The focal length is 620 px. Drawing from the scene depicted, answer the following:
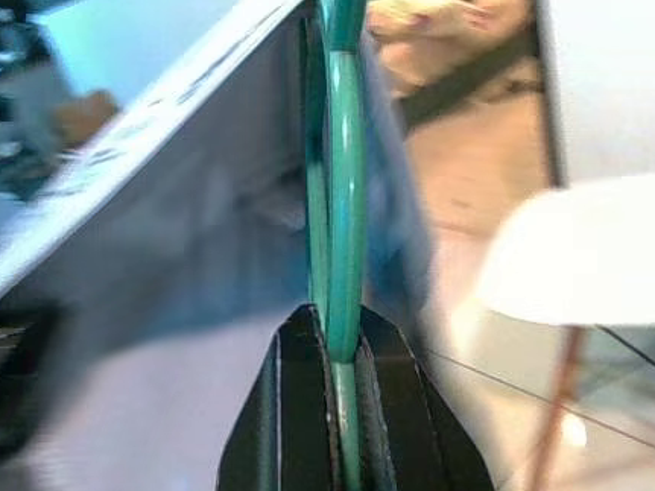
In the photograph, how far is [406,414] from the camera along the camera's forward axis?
0.08 metres

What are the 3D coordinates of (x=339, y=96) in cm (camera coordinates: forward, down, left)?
(8.6, -2.1, -0.2)

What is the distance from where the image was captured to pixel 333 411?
77 millimetres

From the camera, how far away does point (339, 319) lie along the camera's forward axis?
83 millimetres

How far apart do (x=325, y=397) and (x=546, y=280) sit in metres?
0.87

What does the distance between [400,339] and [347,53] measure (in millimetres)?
41

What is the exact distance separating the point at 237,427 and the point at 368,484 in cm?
1.7

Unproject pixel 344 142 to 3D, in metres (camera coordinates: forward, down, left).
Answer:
(0.085, -0.014, -0.002)

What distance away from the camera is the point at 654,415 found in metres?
1.06

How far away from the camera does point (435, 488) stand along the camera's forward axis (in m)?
0.07

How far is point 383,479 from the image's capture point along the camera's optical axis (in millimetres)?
70

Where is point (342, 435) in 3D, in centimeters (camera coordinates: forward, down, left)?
(7.6, 2.3, -0.2)

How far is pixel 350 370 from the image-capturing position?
0.08 m

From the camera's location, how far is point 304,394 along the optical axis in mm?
77

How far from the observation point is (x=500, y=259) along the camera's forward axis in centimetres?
95.4
